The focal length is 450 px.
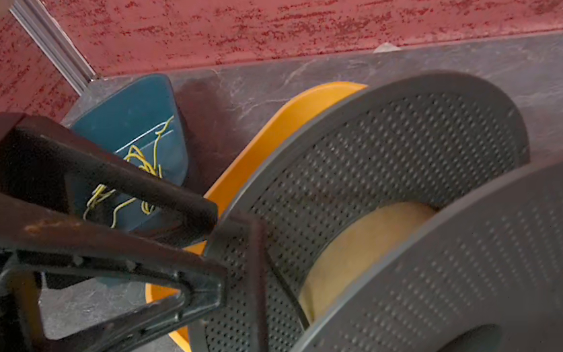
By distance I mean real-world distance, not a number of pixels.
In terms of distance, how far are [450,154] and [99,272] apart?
0.511 ft

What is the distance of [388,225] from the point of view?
197mm

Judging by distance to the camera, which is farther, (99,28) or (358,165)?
(99,28)

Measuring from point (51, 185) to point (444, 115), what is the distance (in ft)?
0.527

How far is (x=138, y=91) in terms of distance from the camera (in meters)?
0.581

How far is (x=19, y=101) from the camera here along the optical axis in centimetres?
77.2

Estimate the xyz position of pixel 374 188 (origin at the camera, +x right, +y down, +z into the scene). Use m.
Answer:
(0.039, 0.006, 0.199)

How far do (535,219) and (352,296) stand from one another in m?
0.066

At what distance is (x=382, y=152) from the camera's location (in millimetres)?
193

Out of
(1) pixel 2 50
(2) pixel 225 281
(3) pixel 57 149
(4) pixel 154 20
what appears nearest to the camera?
(2) pixel 225 281

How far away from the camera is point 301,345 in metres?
0.126

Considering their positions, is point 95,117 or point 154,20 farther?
point 154,20

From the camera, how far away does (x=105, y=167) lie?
17.2 centimetres

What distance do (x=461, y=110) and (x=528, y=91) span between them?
0.823 feet

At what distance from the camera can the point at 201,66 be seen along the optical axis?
28.39 inches

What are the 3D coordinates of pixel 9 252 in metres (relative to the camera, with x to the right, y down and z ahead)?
(-0.073, 0.019, 0.116)

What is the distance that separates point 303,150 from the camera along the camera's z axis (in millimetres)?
177
